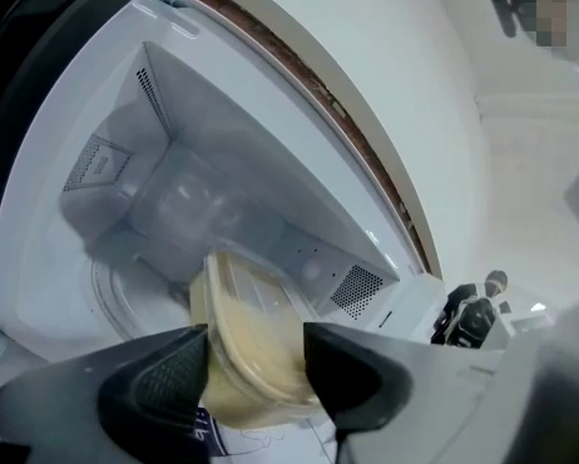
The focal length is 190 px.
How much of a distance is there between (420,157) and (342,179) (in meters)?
0.84

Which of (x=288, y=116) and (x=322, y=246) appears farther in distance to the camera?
(x=322, y=246)

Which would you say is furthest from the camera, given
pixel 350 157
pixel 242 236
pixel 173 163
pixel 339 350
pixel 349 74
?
pixel 349 74

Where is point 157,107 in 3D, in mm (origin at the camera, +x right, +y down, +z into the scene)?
(-104, -105, 114)

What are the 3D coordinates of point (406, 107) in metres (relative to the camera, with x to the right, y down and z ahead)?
(0.458, -0.458, 0.605)

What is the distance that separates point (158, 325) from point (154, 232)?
0.22 meters

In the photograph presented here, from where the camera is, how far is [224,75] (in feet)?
0.23

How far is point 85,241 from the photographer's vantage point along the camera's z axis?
0.13 meters

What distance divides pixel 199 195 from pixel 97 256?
21.9 centimetres

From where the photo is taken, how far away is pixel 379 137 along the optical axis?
62.4 cm

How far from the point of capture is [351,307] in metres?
0.23

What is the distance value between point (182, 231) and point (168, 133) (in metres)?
0.19

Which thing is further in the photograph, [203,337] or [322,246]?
[322,246]

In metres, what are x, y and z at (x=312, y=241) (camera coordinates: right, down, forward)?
(0.041, 0.016, 0.334)

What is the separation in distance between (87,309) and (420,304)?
33.4 centimetres

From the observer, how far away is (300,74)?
0.52 m

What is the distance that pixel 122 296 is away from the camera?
126mm

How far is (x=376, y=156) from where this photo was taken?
758 mm

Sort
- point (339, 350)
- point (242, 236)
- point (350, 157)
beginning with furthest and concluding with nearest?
point (242, 236) → point (350, 157) → point (339, 350)

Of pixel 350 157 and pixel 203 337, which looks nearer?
pixel 203 337

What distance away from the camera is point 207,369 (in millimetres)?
80

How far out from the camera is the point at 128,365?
0.04m

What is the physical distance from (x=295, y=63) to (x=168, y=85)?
2.061 feet
